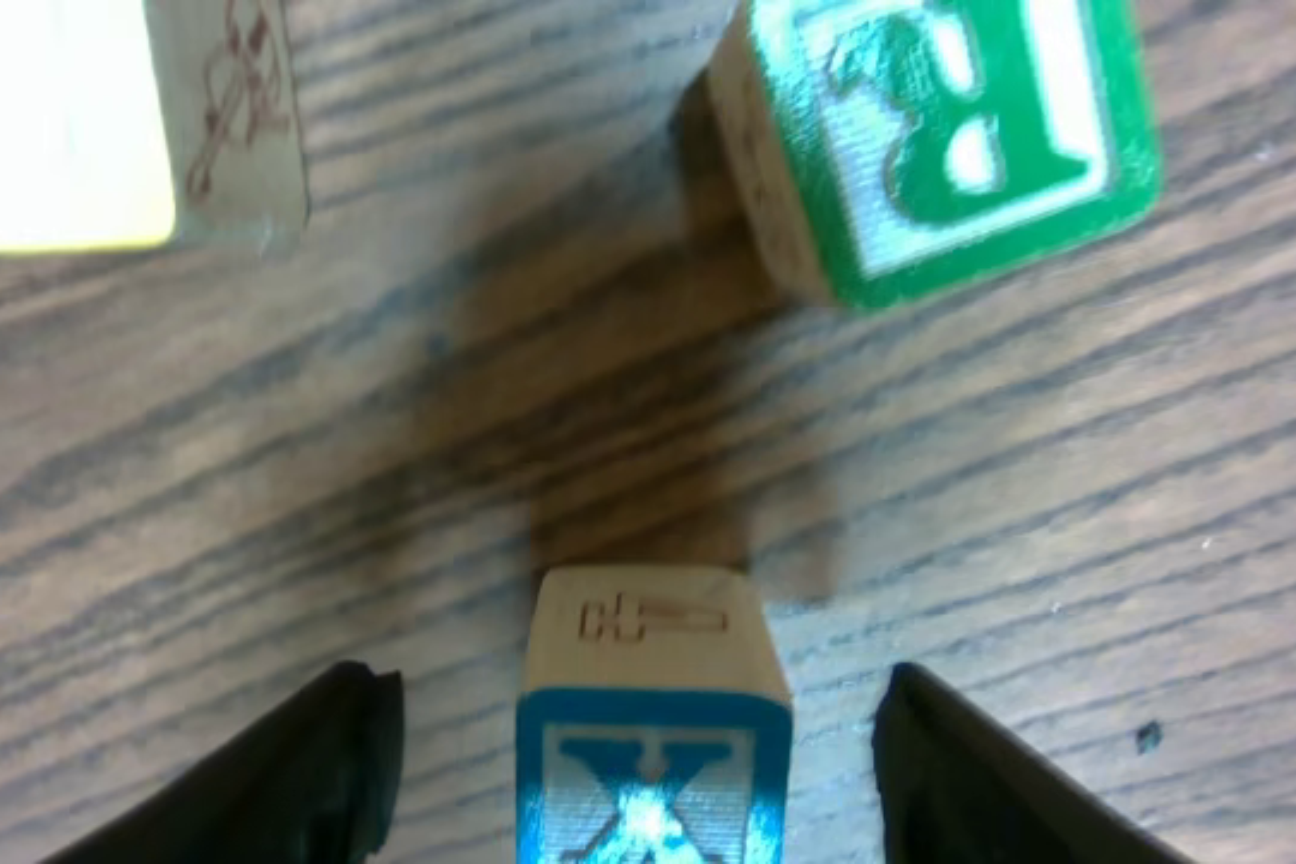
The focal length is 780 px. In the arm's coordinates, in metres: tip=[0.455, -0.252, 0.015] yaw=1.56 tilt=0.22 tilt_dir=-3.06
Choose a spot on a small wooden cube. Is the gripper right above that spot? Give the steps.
Small wooden cube: at (651, 711)
Going straight down, the gripper lands at: (601, 709)
Offset right in the picture: about 0.006 m
Offset up in the picture: about 0.008 m
Picture right, in the arm's axes = (cos(yaw), sin(yaw)) = (cos(1.56), sin(1.56)) = (0.011, 1.000)
Picture up, in the arm's axes = (-sin(yaw), cos(yaw)) = (-1.000, 0.011)
Move = offset right * picture right + offset up * picture up = 0.006 * (0.011, 1.000) + 0.008 * (-1.000, 0.011) = (-0.008, 0.006) m
Target = tip + move = (0.455, -0.252) + (-0.008, 0.006) = (0.447, -0.246) m
Length of the move = sqrt((-0.008)^2 + 0.006^2) = 0.010 m
Lined up (within 0.02 m)? 0.010 < 0.02, so yes
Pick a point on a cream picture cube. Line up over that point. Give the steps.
Cream picture cube: at (66, 123)
Going straight down, the gripper lands at: (601, 709)
Offset right in the picture: about -0.046 m
Offset up in the picture: about 0.066 m
Picture right, in the arm's axes = (cos(yaw), sin(yaw)) = (cos(1.56), sin(1.56)) = (0.011, 1.000)
Picture up, in the arm's axes = (-sin(yaw), cos(yaw)) = (-1.000, 0.011)
Move = offset right * picture right + offset up * picture up = -0.046 * (0.011, 1.000) + 0.066 * (-1.000, 0.011) = (-0.067, -0.045) m
Target = tip + move = (0.455, -0.252) + (-0.067, -0.045) = (0.388, -0.297) m
Length of the move = sqrt((-0.067)^2 + (-0.045)^2) = 0.081 m
Lined up before the move (within 0.02 m)? 0.081 >= 0.02, so no
